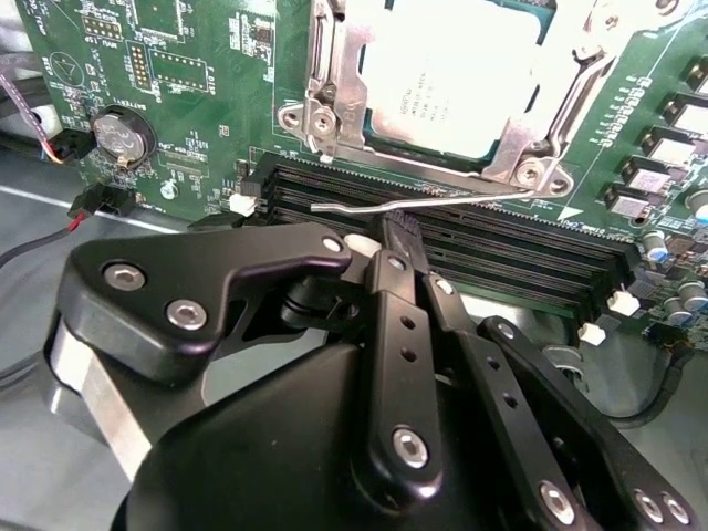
- the spot at pixel (516, 402) distance from viewpoint: 8.6cm.
- the spot at pixel (531, 211) to the spot at pixel (695, 186) dist: 4.9cm.
- thin silver locking lever (x, y): (420, 204)
